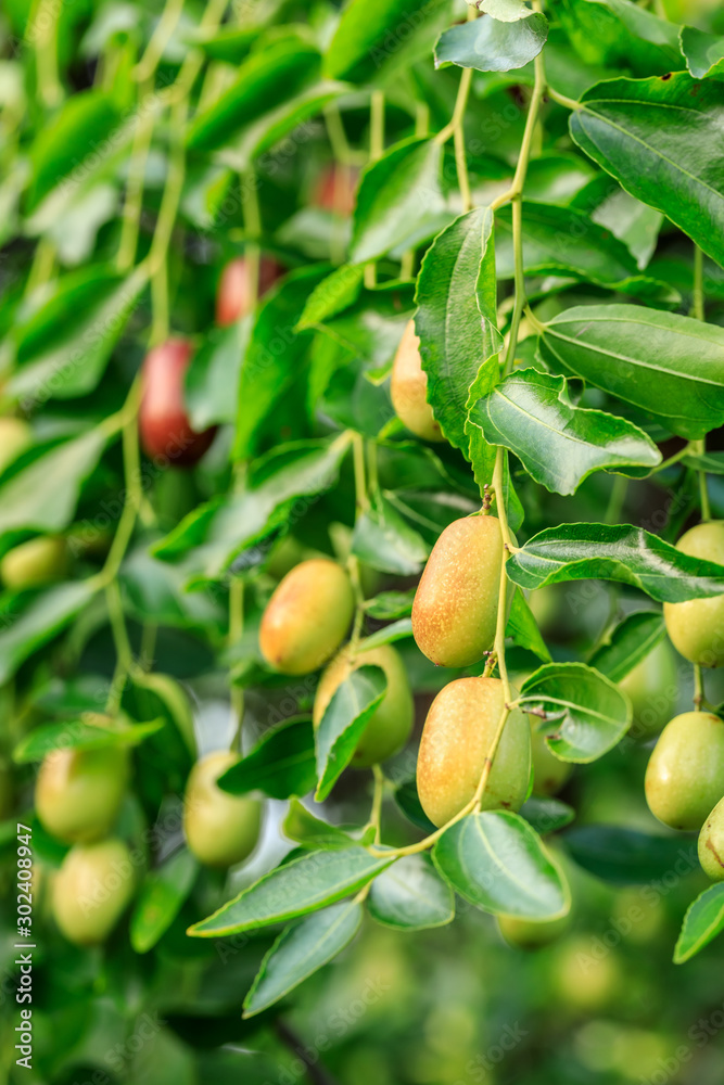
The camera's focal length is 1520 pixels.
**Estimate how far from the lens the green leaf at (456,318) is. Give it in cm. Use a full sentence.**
The image puts the green leaf at (456,318) at a depth of 32.2cm.

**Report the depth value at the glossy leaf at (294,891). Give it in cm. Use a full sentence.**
The distance from the camera to the glossy leaf at (294,891) is 31.4cm.

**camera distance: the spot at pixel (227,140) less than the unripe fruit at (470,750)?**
No

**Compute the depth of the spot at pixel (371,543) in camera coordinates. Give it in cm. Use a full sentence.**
Looking through the camera, the spot at pixel (371,543) is about 38.5cm away.

